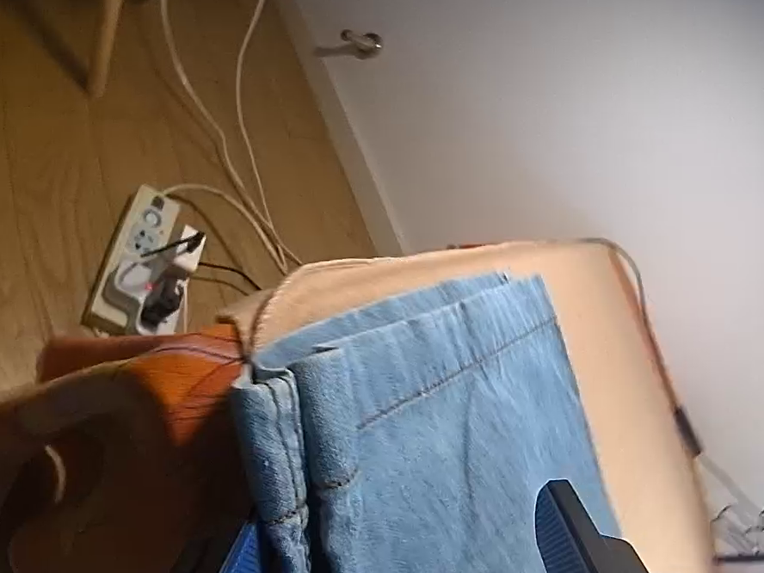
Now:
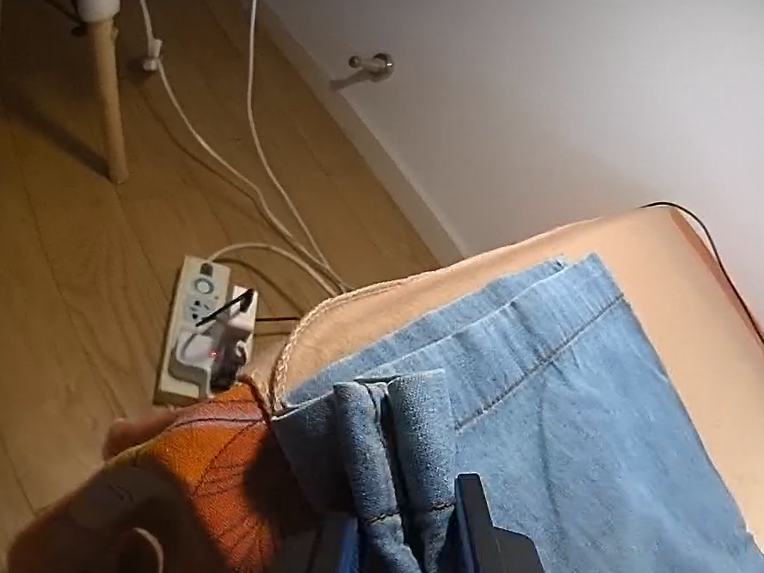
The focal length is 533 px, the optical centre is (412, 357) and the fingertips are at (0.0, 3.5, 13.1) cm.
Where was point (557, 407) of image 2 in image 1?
[481, 404]
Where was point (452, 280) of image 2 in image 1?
[412, 270]
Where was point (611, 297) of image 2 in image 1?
[545, 317]
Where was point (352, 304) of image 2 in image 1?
[326, 272]
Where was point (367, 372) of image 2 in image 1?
[334, 341]
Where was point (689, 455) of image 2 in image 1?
[586, 475]
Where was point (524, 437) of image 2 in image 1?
[452, 424]
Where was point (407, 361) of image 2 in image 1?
[365, 337]
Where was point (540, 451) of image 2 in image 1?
[463, 439]
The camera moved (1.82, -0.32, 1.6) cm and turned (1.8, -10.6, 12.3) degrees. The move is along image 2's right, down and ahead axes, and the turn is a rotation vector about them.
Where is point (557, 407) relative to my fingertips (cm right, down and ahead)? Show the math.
Same point in image 1: (481, 404)
Lens distortion: too large to triangulate
Depth by eye ≈ 18.0 cm
Right of the camera = (x - centre x) · depth / focal length = (557 - 412) · 18.0 / 533 = 4.9 cm
Down from the camera = (y - centre y) · depth / focal length = (407 - 357) · 18.0 / 533 = 1.7 cm
From the fingertips = (right, down, depth) - fingertips = (4.9, 1.7, 18.0) - (0.0, 3.5, 13.1) = (4.9, -1.8, 4.9) cm
Would the fingertips close on that exact spot? no
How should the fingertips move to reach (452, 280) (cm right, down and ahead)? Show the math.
Same point in image 1: (412, 270)
Lens distortion: small
Corrected for the turn = (412, 270) rotated by (-1.8, 10.6, -12.3) degrees = (494, 277)
Disparity in x = 494 - 452 = 42 px
Pixels from centre = 494 - 412 = 82 px
Depth = (focal length · move right - pixels from centre · move ahead) / disparity = (533 · 1.82 - 82 · 1.6) / 42 = (970.06 - 131.2) / 42 = 838.86 / 42 = 20.0 cm
Right of the camera = (x - centre x) · depth / focal length = (452 - 412) · 20.0 / 533 = 1.5 cm
Down from the camera = (y - centre y) · depth / focal length = (280 - 357) · 20.0 / 533 = -2.9 cm
From the fingertips = (right, down, depth) - fingertips = (1.5, -2.9, 20.0) - (0.0, 3.5, 13.1) = (1.5, -6.4, 6.9) cm
Would the fingertips close on that exact spot? no
